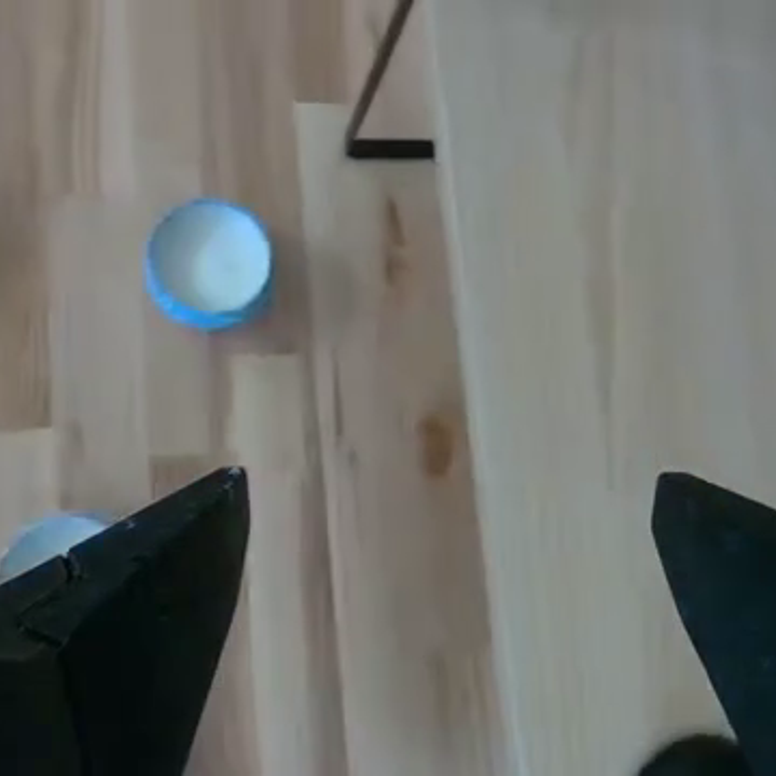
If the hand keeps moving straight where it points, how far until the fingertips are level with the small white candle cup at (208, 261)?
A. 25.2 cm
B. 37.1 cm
A
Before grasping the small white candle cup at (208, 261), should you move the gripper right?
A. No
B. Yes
A
